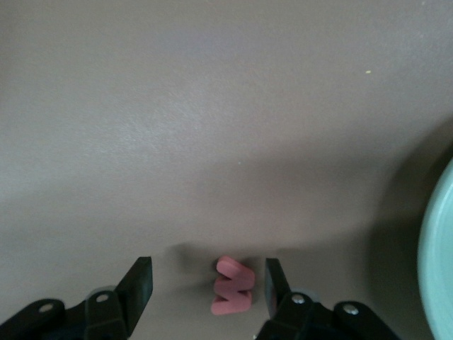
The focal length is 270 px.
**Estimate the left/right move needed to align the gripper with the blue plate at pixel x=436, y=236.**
0.112 m to the right

